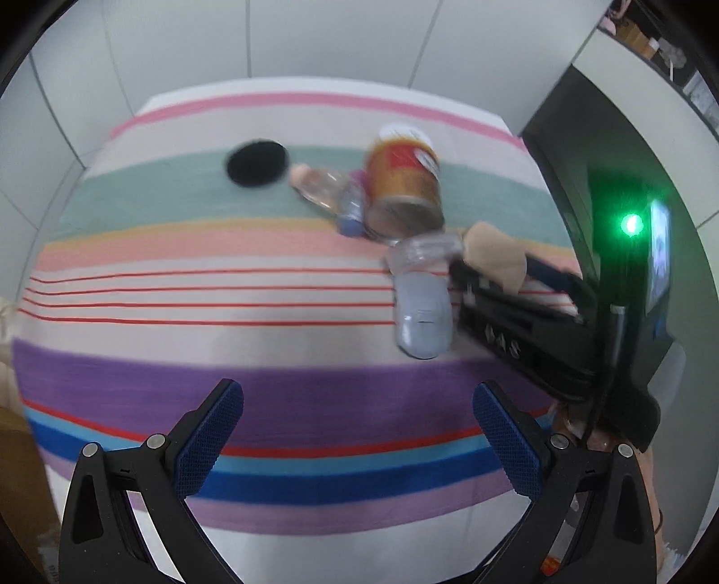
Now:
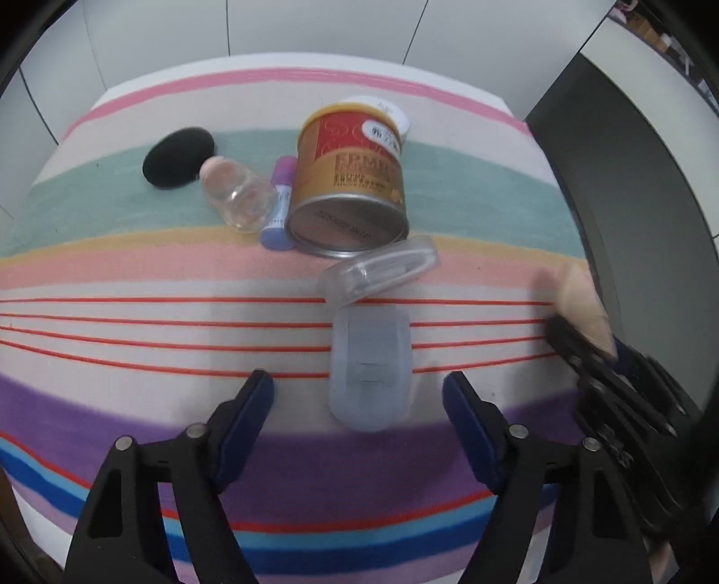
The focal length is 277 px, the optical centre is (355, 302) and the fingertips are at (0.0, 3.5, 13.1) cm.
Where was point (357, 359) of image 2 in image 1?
[416, 307]
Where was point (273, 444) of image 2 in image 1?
[360, 374]
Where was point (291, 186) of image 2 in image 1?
[364, 192]
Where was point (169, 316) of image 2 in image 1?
[268, 283]
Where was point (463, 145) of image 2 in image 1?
[474, 162]
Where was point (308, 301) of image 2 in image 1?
[376, 271]
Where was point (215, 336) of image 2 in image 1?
[309, 298]
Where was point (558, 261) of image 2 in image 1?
[549, 250]
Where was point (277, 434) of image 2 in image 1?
[363, 366]
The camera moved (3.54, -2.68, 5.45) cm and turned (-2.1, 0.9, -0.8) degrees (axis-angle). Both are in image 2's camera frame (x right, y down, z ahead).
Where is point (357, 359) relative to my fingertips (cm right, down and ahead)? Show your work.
Same point in image 1: (416, 307)
Lens distortion: small
Without the rotation = (416, 307) rotated by (2.1, -0.9, 0.8) degrees = (411, 298)
Disparity in y = 298 - 359 = -61 px
Pixels from centre = 298 - 302 = -4 px
Depth = (focal length * move down - pixels from centre * move ahead) / disparity = (277 * (-2.68) - (-4) * 5.45) / (-61) = (-742.36 - (-21.8)) / (-61) = -720.56 / (-61) = 11.8 cm
Right of the camera = (x - centre x) * depth / focal length = (357 - 355) * 11.8 / 277 = 0.1 cm
Down from the camera = (y - centre y) * depth / focal length = (359 - 302) * 11.8 / 277 = 2.4 cm
Offset = (right, down, depth) - fingertips = (0.1, 2.4, 11.8) - (0.0, 3.5, 13.1) = (0.1, -1.1, -1.3) cm
Is that point where the fingertips would close? maybe
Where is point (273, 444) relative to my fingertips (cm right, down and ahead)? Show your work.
Same point in image 1: (360, 374)
Lens distortion: too large to triangulate
Estimated depth ~ 11.1 cm
Right of the camera ~ -3.8 cm
Down from the camera ~ 6.5 cm
Offset = (right, down, depth) - fingertips = (-3.8, 6.5, 11.1) - (0.0, 3.5, 13.1) = (-3.8, 3.0, -2.0) cm
Is that point where the fingertips would close? no
